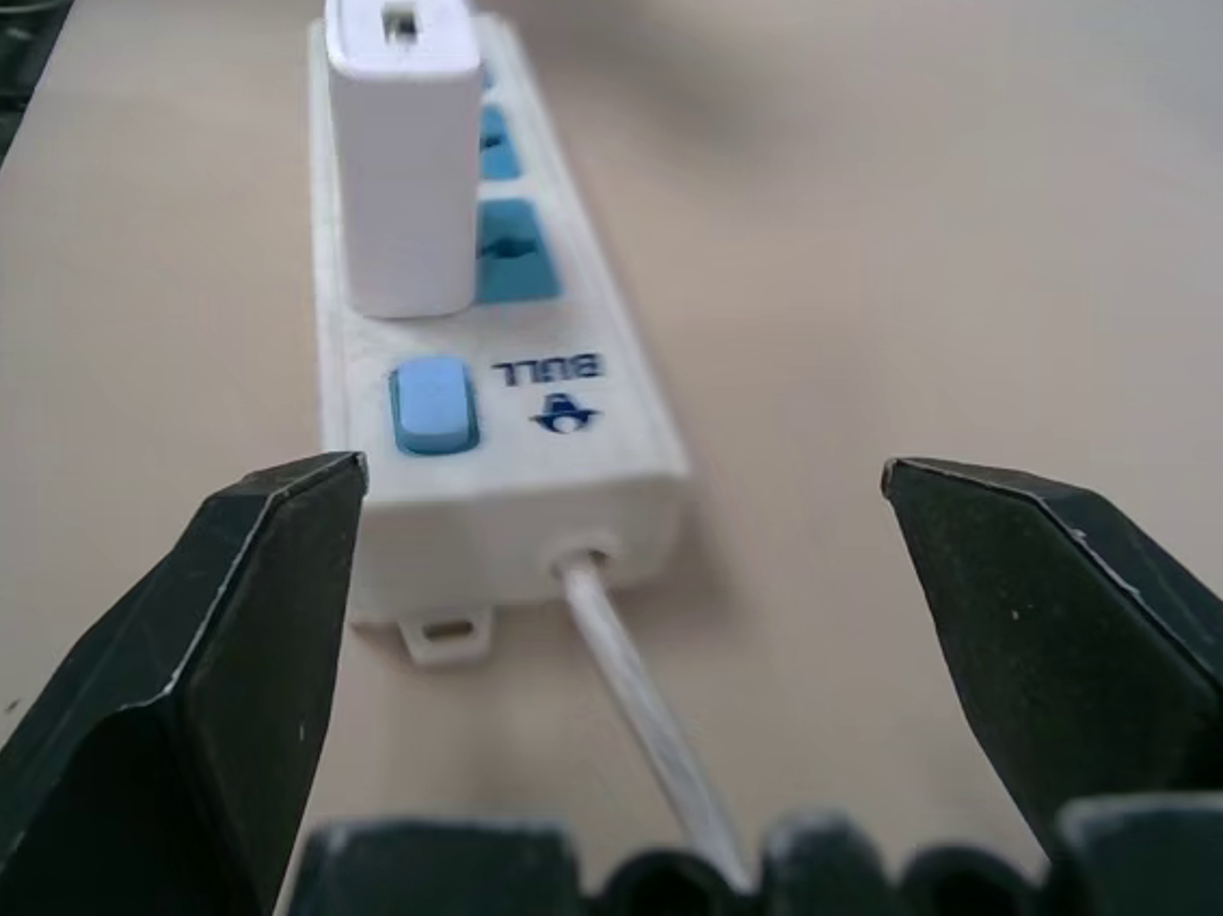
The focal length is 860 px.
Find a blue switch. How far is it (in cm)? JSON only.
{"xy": [428, 387], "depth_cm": 14.2}
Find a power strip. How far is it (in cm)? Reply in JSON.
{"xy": [567, 467], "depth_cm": 13.8}
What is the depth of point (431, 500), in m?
0.131
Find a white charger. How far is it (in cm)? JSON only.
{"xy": [400, 29], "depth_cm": 14.5}
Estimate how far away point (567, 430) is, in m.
0.143
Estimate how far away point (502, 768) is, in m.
0.141
